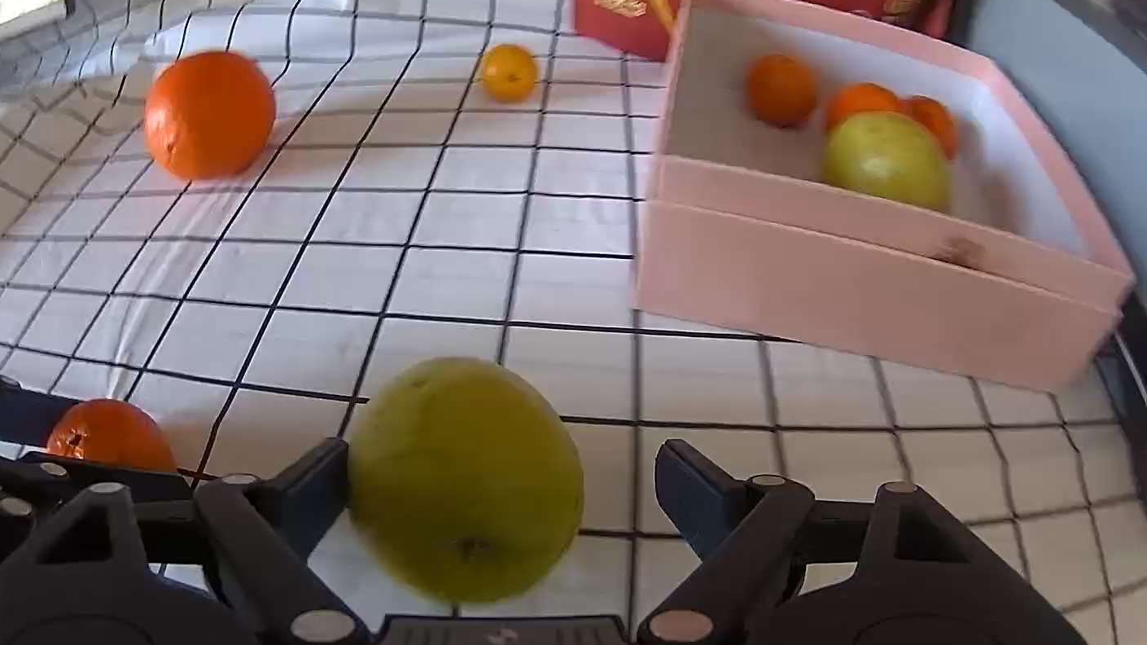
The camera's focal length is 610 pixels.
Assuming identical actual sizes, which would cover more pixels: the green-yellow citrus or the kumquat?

the green-yellow citrus

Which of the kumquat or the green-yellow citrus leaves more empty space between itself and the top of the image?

the green-yellow citrus

